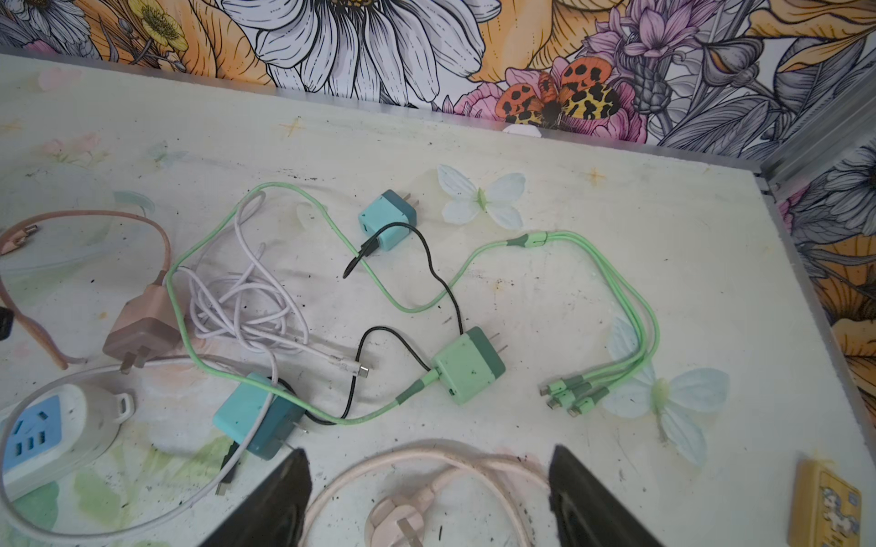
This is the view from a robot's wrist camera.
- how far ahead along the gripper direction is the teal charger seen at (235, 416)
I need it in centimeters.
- About 9 cm.
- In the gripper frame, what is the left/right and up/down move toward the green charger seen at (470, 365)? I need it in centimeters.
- Right: 3 cm; down: 7 cm.
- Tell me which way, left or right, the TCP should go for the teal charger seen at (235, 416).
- Left.
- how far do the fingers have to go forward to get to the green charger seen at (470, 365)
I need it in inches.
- About 5 in.
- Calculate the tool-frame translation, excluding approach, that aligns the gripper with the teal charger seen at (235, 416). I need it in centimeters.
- Left: 13 cm; down: 8 cm.
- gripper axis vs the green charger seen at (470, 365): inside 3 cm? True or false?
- False.
